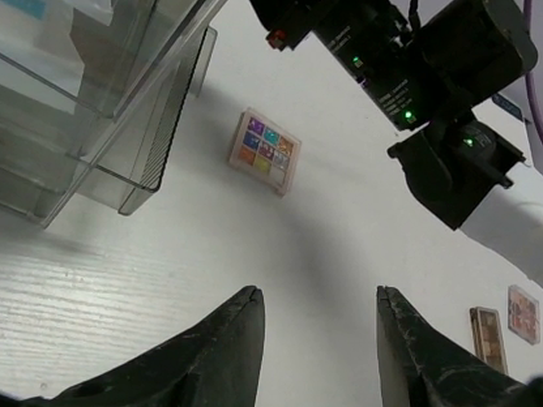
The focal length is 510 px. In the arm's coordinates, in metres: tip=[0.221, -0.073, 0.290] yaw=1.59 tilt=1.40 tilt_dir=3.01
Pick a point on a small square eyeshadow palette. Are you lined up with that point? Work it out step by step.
Small square eyeshadow palette: pixel (264, 150)
Going straight down, the gripper lands at: (47, 403)
Offset right in the image: about 0.140 m
Offset up in the image: about 0.266 m
Image right, in the arm's axes = (cos(yaw), sin(yaw)) = (cos(1.59), sin(1.59)) = (-0.019, 1.000)
Image up, in the arm's axes = (-sin(yaw), cos(yaw)) = (-1.000, -0.019)
Move = offset right * image right + offset up * image up = 0.140 * (-0.019, 1.000) + 0.266 * (-1.000, -0.019) = (-0.269, 0.135) m
New position = tip + move = (0.221, -0.073) + (-0.269, 0.135) = (-0.048, 0.062) m
Distance to move = sqrt((-0.269)^2 + 0.135^2) = 0.301 m
Lined up (within 0.02 m)? 0.301 >= 0.02, so no
